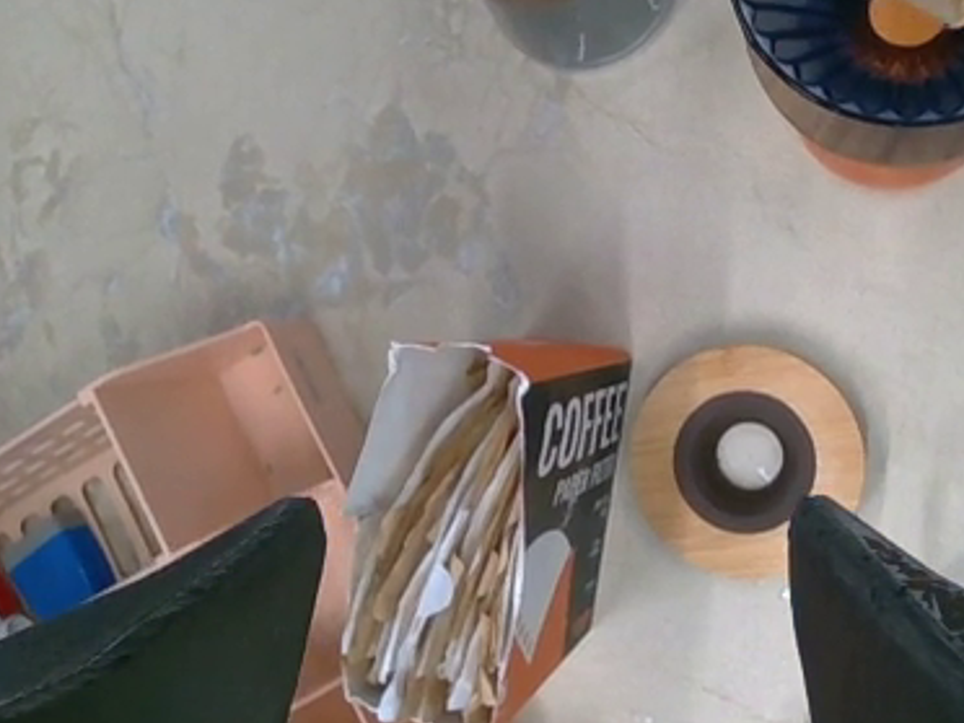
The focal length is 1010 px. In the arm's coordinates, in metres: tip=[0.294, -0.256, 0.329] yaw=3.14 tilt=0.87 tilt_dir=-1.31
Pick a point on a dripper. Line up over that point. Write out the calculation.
Dripper: pixel (934, 73)
Going straight down, the gripper lands at: (786, 408)
Gap right in the picture ≈ 0.057 m
Gap up in the picture ≈ 0.101 m
Picture right, in the arm's axes = (cos(yaw), sin(yaw)) = (cos(3.14), sin(3.14)) = (-1.000, 0.002)
Picture up, in the arm's axes = (-sin(yaw), cos(yaw)) = (-0.002, -1.000)
Move = gap right × picture right + gap up × picture up = 0.057 × (-1.000, 0.002) + 0.101 × (-0.002, -1.000) = (-0.057, -0.101) m
Target = tip + move = (0.294, -0.256) + (-0.057, -0.101) = (0.237, -0.357) m
Distance to move = √((-0.057)² + (-0.101)²) = 0.116 m
Lined up already (within 0.02 m)? 0.116 ≥ 0.02, so no
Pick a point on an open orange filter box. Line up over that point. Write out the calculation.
Open orange filter box: pixel (480, 540)
Going straight down, the gripper lands at: (786, 408)
Gap right in the picture ≈ -0.095 m
Gap up in the picture ≈ -0.042 m
Picture right, in the arm's axes = (cos(yaw), sin(yaw)) = (cos(3.14), sin(3.14)) = (-1.000, 0.002)
Picture up, in the arm's axes = (-sin(yaw), cos(yaw)) = (-0.002, -1.000)
Move = gap right × picture right + gap up × picture up = -0.095 × (-1.000, 0.002) + (-0.042) × (-0.002, -1.000) = (0.095, 0.042) m
Target = tip + move = (0.294, -0.256) + (0.095, 0.042) = (0.389, -0.214) m
Distance to move = √(0.095² + 0.042²) = 0.104 m
Lined up already (within 0.02 m)? 0.104 ≥ 0.02, so no
